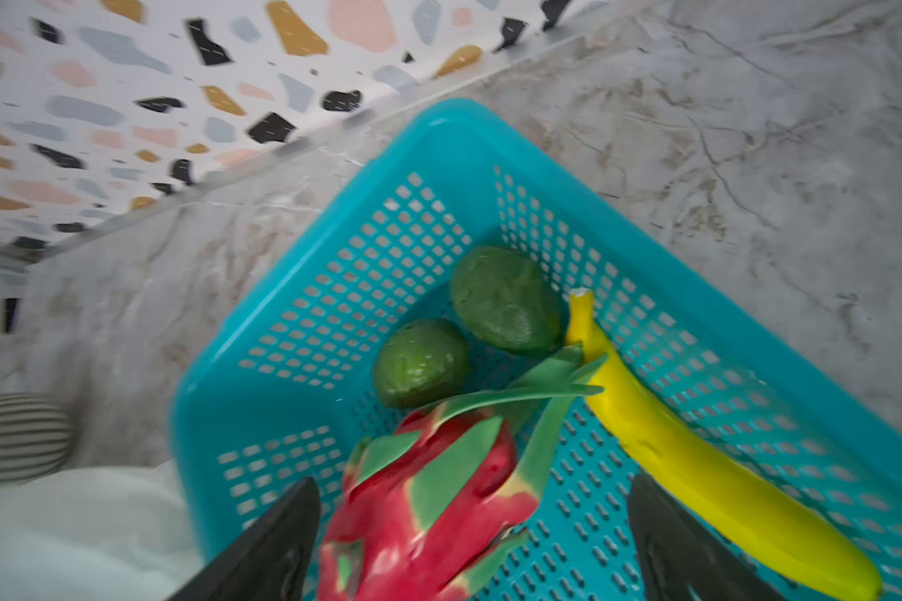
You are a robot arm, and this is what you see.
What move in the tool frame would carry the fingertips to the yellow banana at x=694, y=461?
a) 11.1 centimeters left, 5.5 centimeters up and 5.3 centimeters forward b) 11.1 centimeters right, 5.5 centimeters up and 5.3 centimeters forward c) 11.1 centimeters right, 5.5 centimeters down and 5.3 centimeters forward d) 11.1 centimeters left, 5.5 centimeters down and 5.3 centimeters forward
c) 11.1 centimeters right, 5.5 centimeters down and 5.3 centimeters forward
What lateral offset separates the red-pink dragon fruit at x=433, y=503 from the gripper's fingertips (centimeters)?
1.7 centimeters left
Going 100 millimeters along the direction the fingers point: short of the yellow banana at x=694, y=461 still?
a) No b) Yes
a) No
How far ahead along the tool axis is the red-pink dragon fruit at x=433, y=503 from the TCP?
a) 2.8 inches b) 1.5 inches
b) 1.5 inches
